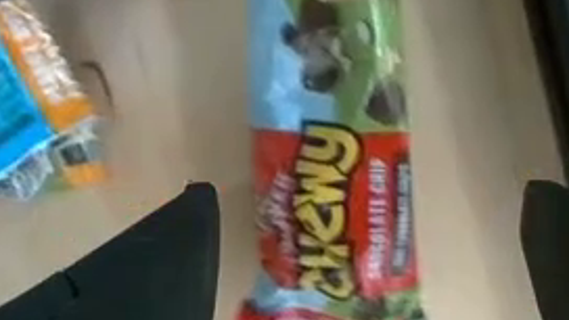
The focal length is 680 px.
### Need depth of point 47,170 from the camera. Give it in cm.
Roughly 13.7 cm.

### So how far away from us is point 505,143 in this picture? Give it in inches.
5.7 in from the camera.

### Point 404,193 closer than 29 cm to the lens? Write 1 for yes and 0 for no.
1

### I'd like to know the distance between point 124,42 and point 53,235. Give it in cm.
Approximately 4.3 cm.

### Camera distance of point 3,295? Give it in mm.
Approximately 149 mm.

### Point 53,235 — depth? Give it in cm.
Estimated at 14.7 cm.

